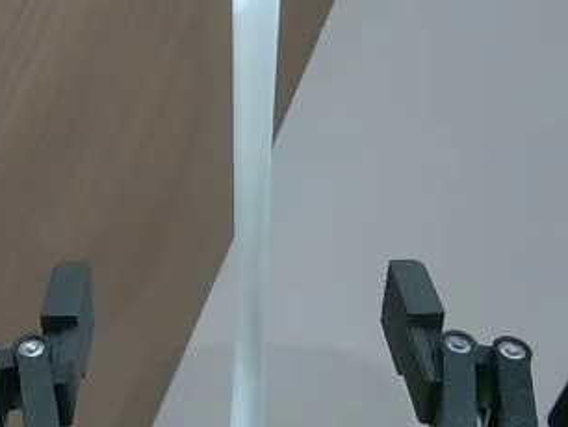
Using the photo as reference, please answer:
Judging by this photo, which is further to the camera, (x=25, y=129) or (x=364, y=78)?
(x=364, y=78)

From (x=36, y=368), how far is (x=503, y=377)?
3.90 inches

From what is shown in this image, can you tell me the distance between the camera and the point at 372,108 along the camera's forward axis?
79.8 centimetres

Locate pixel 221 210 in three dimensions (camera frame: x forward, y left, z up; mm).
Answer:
(760, 65, 4)

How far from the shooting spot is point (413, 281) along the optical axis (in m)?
0.178

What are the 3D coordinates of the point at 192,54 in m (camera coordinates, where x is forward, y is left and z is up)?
(0.572, 0.073, 0.127)

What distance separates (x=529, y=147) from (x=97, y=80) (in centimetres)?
46.0

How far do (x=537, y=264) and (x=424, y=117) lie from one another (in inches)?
7.17

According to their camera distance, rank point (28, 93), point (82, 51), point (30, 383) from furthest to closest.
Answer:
point (82, 51) > point (28, 93) > point (30, 383)

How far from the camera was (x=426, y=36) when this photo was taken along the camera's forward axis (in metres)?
0.787

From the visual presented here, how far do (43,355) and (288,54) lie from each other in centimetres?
63.5

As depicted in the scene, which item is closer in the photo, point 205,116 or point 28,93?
point 28,93

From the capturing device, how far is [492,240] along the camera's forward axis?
2.468ft

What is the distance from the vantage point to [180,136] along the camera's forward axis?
23.90 inches

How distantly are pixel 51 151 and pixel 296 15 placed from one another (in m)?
0.369

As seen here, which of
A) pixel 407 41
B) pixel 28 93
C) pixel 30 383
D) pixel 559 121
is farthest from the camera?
pixel 407 41

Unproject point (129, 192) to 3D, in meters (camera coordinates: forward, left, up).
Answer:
(0.563, 0.121, 0.017)

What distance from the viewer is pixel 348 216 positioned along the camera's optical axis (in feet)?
2.616

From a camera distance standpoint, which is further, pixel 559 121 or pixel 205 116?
pixel 559 121

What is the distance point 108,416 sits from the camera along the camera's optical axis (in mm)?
694

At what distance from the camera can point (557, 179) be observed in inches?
29.00

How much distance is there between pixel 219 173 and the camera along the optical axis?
0.715 metres

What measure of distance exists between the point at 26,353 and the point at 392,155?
0.658m
